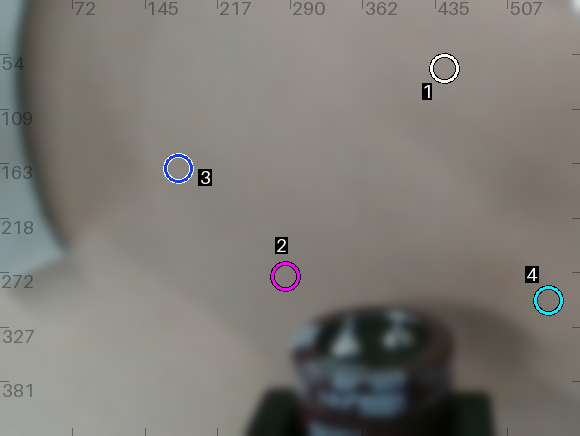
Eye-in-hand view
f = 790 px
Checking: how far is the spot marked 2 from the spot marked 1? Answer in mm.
Roughly 64 mm

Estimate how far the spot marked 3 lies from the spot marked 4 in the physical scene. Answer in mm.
Roughly 92 mm

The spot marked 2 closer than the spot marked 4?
No

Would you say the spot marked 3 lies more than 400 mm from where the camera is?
No

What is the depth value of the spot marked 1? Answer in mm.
Roughly 157 mm

